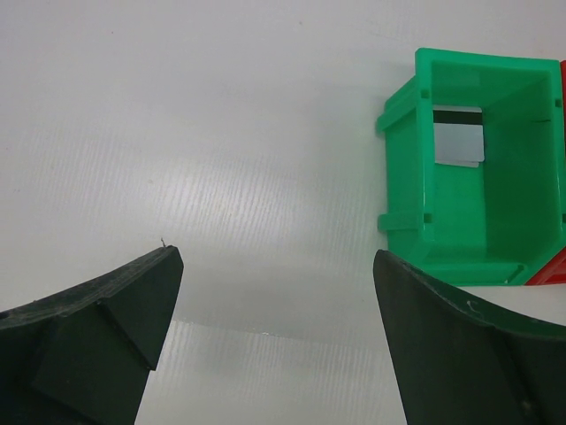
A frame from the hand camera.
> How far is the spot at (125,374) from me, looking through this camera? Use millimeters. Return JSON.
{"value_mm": 99}
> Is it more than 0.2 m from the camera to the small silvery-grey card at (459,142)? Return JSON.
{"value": true}
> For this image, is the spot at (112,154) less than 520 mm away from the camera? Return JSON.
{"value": true}
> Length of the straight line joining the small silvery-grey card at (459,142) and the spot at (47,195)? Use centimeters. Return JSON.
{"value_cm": 36.8}
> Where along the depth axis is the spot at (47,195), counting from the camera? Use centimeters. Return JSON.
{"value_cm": 27.9}
